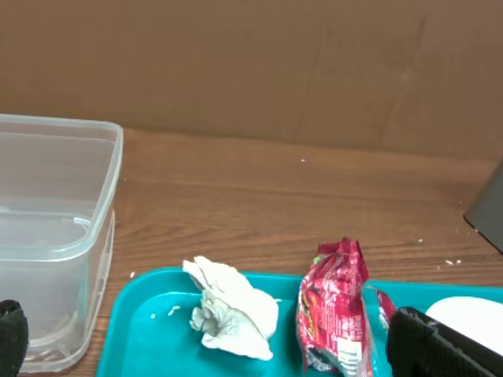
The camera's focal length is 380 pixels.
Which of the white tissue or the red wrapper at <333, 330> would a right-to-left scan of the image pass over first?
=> the red wrapper
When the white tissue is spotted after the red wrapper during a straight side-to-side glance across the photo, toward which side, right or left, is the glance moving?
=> left
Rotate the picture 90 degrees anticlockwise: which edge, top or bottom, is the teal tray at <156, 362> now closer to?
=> bottom
